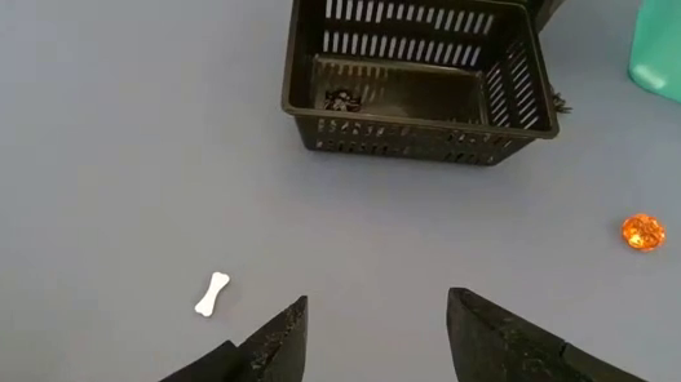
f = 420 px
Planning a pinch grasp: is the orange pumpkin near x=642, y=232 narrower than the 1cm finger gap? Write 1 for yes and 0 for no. 0
